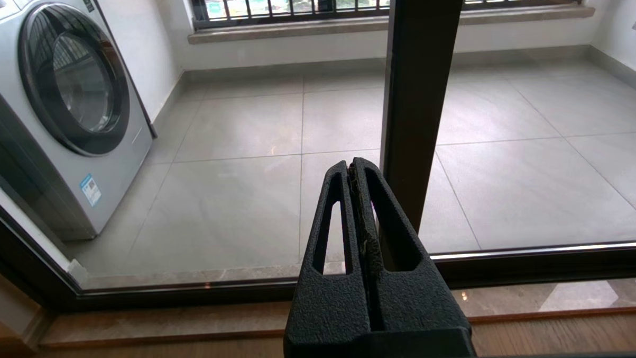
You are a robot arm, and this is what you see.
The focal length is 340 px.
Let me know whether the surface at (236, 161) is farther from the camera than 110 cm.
Yes
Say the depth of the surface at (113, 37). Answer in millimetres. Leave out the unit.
1336
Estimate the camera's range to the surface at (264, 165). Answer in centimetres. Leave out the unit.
152.1
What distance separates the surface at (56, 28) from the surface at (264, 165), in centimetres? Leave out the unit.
82.5
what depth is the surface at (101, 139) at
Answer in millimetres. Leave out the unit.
1186
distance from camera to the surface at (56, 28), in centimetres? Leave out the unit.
98.8
